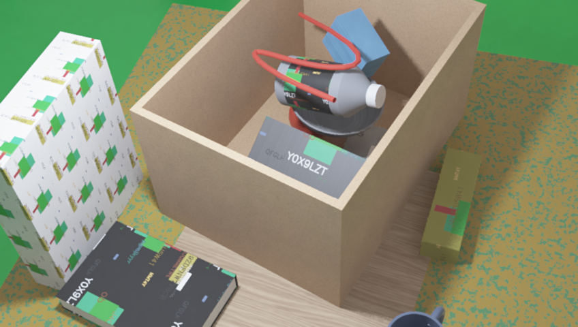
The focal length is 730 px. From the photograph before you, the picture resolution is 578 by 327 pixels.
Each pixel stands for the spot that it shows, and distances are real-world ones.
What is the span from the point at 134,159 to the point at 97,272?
183 millimetres

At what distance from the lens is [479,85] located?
1205mm

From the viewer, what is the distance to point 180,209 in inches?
40.07

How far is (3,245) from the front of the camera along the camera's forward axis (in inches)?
70.92

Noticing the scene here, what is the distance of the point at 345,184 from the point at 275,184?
0.550ft

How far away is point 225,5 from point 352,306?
62.72 inches

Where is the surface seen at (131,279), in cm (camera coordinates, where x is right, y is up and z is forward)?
(-20.8, -15.4, 96.2)

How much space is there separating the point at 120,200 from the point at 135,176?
47 mm

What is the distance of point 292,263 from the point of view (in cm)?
94.3

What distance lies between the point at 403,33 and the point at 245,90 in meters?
0.256

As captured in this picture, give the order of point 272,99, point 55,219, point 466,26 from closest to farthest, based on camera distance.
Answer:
point 55,219, point 466,26, point 272,99

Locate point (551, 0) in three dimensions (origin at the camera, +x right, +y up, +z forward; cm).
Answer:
(83.3, 51.8, 230.7)

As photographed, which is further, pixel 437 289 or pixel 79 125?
pixel 437 289

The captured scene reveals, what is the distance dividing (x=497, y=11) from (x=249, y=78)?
141.5 cm

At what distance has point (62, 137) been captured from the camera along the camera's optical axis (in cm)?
87.2

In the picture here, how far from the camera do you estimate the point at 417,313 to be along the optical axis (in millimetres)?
832

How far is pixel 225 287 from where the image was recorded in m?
0.948

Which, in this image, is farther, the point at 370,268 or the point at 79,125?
the point at 370,268

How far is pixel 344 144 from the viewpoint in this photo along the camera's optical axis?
1.095m

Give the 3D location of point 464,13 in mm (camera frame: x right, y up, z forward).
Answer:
(244, 208, 1012)

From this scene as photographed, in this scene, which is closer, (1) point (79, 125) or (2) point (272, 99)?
(1) point (79, 125)

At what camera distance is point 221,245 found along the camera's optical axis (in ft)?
3.367

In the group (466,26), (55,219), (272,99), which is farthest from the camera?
(272,99)
